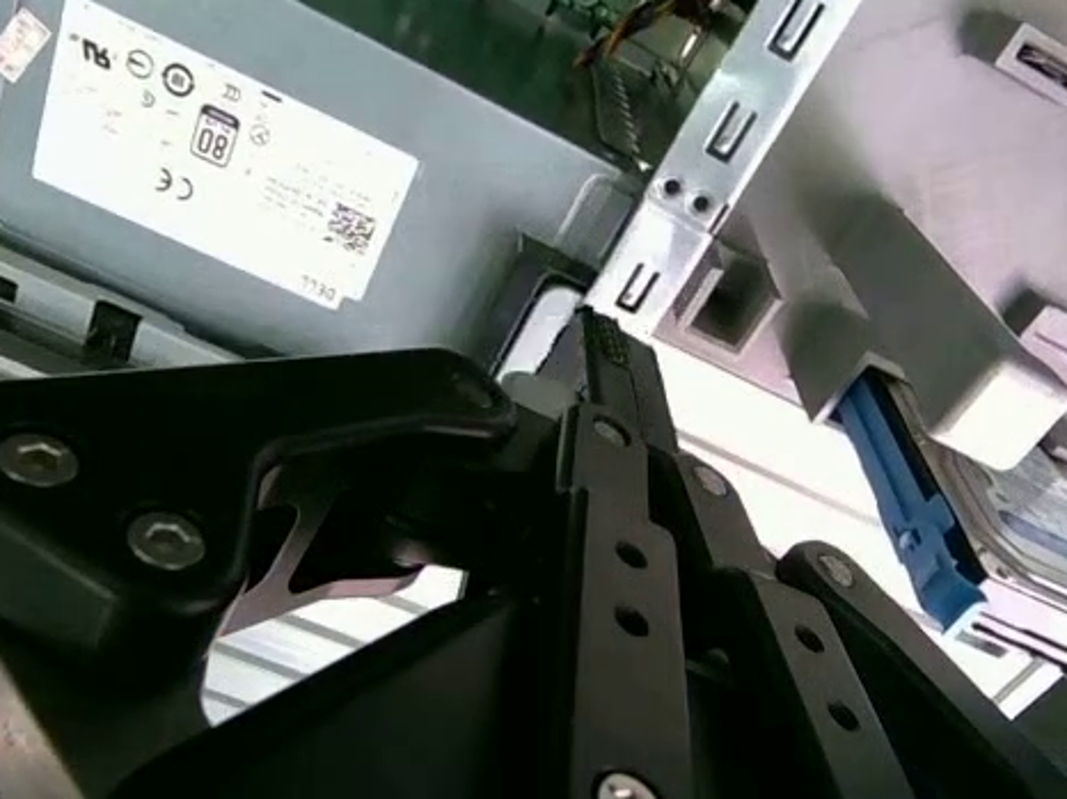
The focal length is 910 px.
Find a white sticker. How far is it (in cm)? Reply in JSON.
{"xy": [159, 136], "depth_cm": 19.6}
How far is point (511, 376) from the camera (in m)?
0.136
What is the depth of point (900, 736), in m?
0.100
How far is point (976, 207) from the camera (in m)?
0.348
